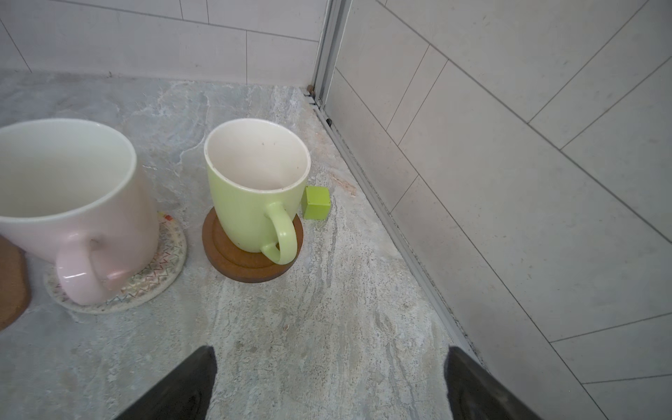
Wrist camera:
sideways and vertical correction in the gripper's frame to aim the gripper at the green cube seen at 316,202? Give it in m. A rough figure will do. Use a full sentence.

The sideways and vertical offset from the gripper's axis to the green cube seen at 316,202 is 0.01 metres left and 0.02 metres down.

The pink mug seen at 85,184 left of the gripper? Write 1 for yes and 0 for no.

1

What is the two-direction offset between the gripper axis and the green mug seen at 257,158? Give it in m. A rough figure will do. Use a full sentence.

Aligning the claw with the green mug seen at 257,158 in the gripper's frame takes 0.07 metres left and 0.04 metres up.

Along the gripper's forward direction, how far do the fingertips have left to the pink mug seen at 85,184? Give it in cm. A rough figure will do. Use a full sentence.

The approach depth from the fingertips to the pink mug seen at 85,184 is about 11 centimetres.

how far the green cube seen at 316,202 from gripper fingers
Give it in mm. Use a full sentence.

Right now, the green cube seen at 316,202 is 209 millimetres from the gripper tips.

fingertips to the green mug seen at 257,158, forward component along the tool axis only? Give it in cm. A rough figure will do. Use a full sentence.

Counting only the direction the gripper points, the green mug seen at 257,158 is ahead of the jaw tips by 17 centimetres.

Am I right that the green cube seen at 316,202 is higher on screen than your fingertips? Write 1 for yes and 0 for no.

1.

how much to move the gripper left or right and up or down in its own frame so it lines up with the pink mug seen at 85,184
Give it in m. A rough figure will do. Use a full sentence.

Aligning the claw with the pink mug seen at 85,184 in the gripper's frame takes 0.19 metres left and 0.03 metres up.

